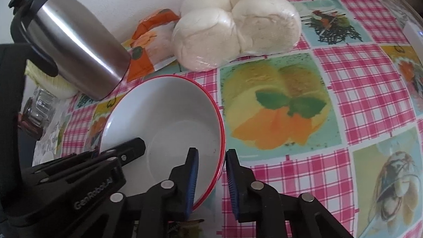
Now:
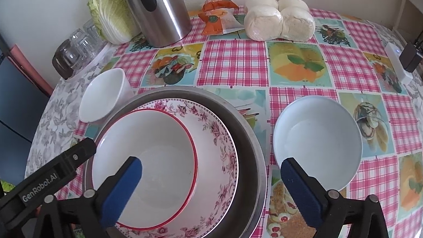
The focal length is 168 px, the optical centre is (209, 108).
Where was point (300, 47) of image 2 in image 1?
[280, 66]
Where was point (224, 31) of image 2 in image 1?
[155, 67]
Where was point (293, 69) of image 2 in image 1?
[268, 122]
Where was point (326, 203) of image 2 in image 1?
on the gripper
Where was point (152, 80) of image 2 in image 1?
hidden
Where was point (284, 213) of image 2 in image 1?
out of view
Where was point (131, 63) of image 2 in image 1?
[76, 126]
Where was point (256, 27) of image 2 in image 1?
[192, 53]
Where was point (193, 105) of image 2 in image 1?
hidden
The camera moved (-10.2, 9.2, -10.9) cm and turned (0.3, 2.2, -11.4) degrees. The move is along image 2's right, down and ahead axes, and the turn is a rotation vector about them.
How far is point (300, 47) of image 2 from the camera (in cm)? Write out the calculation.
Match in image 1: (280, 66)
Lens distortion: too large to triangulate
Estimated depth ≈ 28.3 cm
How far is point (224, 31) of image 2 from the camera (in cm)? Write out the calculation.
Match in image 1: (155, 67)
Lens distortion: too large to triangulate
Estimated depth ≈ 32.8 cm
